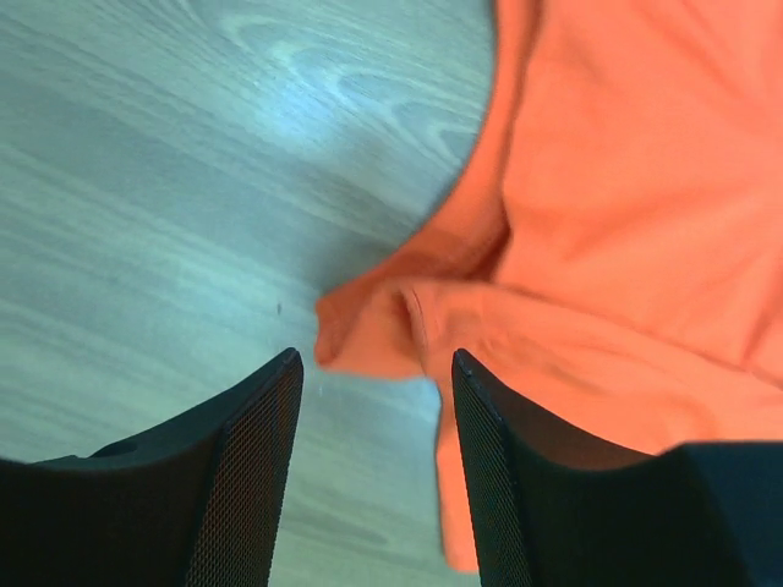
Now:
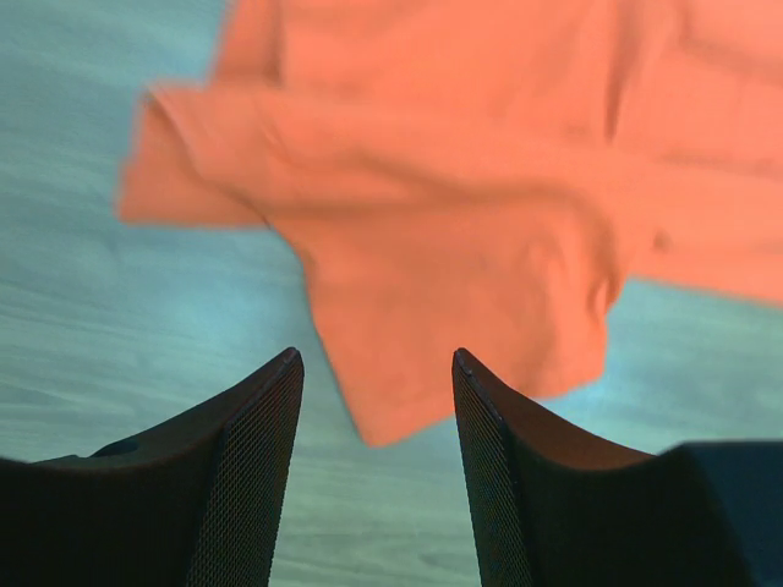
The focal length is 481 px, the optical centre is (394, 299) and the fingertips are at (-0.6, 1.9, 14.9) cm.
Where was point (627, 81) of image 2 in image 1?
[768, 322]
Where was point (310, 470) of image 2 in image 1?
[388, 573]
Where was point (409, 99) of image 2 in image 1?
[586, 309]
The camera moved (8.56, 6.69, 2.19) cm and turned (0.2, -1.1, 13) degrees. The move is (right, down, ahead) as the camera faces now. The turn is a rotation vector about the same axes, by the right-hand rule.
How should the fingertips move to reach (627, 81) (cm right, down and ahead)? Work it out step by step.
Same point in image 1: (768, 322)
Lens distortion: small
With the camera's turn undone = (768, 322) rotated by (-0.2, 1.1, -13) degrees = (779, 237)
Parallax in y = 237 - 81 = 156 px
Pixels from centre = 237 - 299 = -62 px
Depth = (focal length * move down - pixels from centre * move ahead) / parallax = (481 * 6.69 - (-62) * 2.19) / 156 = (3217.89 - (-135.78)) / 156 = 3353.67 / 156 = 21.5 cm
Right of the camera: about 10.5 cm
Down from the camera: about -9.9 cm
From the fingertips = (right, down, depth) - fingertips = (10.5, -9.9, 21.5) - (-0.6, 1.9, 14.9) = (11.1, -11.8, 6.6) cm
Between the fingers? no
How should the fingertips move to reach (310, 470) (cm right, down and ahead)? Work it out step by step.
Same point in image 1: (388, 573)
Lens distortion: small
With the camera's turn undone = (388, 573) rotated by (-0.2, 1.1, -13) degrees = (459, 569)
Parallax in x = 459 - 310 = 149 px
Pixels from centre = 459 - 394 = 65 px
Depth = (focal length * move right - pixels from centre * move ahead) / parallax = (481 * 8.56 - 65 * 2.19) / 149 = (4117.36 - 142.35) / 149 = 3975.01 / 149 = 26.7 cm
Right of the camera = (x - centre x) * depth / focal length = (310 - 394) * 26.7 / 481 = -4.7 cm
Down from the camera = (y - centre y) * depth / focal length = (470 - 299) * 26.7 / 481 = 9.5 cm
From the fingertips = (right, down, depth) - fingertips = (-4.7, 9.5, 26.7) - (-0.6, 1.9, 14.9) = (-4.1, 7.6, 11.8) cm
Between the fingers? no
